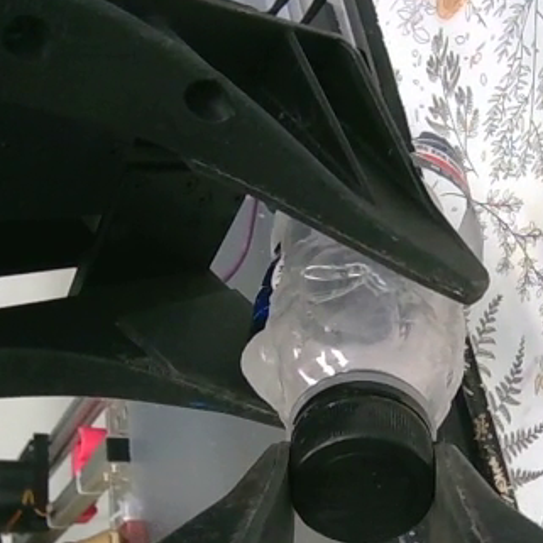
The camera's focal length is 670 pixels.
With 12 o'clock as straight ahead, which is closer to the direction of the black cap at 362,472 for a viewer at the camera looking where it looks: 3 o'clock or 9 o'clock?
3 o'clock

Suppose you trimmed away the right half of the picture. Would most of the black cap at 362,472 remain?
no

